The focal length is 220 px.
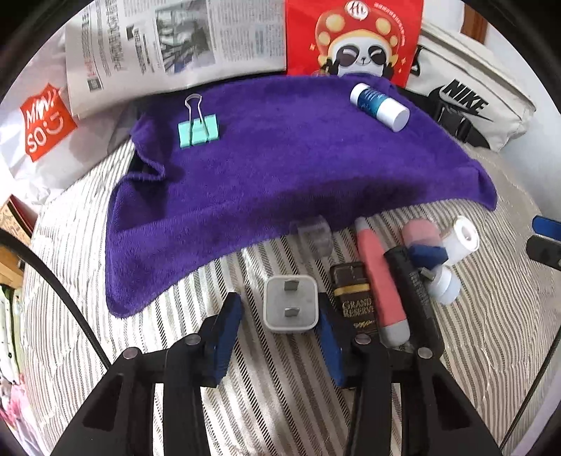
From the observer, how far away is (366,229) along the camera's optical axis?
136 millimetres

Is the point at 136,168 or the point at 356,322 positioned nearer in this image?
the point at 356,322

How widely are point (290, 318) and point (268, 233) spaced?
60 mm

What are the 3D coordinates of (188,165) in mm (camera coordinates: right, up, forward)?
(-81, 72, 178)

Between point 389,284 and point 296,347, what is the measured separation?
6.6 centimetres

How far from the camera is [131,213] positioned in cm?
12.3

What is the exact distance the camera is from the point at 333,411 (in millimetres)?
91

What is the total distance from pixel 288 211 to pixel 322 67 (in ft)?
0.823

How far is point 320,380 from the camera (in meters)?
0.102

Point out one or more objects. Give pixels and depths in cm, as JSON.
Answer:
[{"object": "charger", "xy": [290, 304], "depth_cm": 9.6}, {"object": "dark box", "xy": [354, 298], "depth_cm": 11.5}]

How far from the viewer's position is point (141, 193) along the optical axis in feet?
0.452

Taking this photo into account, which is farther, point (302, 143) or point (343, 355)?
point (302, 143)

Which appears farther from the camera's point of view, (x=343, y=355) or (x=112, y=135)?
(x=112, y=135)

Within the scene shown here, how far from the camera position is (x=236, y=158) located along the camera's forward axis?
181mm

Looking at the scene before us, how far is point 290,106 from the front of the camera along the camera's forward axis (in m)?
0.226

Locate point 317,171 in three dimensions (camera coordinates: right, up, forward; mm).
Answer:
(34, 60, 170)

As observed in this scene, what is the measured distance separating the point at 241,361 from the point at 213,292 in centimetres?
4.6

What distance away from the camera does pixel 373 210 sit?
14.5 centimetres
